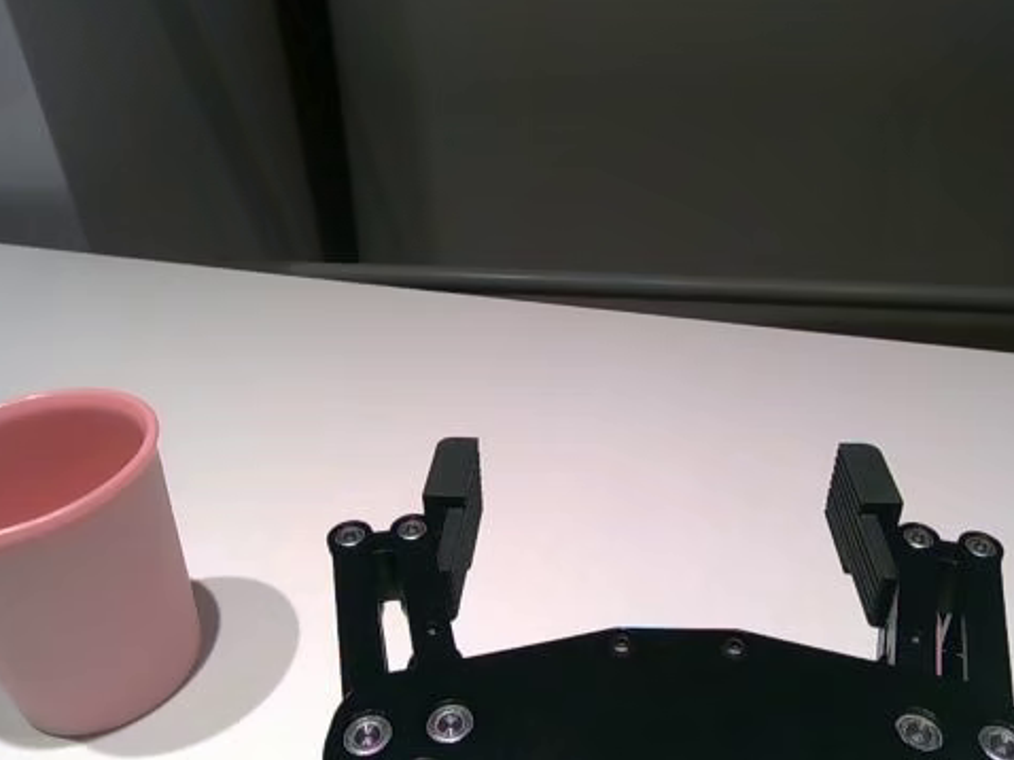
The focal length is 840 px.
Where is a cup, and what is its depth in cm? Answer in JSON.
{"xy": [56, 586], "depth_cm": 21.4}
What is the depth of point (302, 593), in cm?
29.3
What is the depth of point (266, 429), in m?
0.38
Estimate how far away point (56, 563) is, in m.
0.21
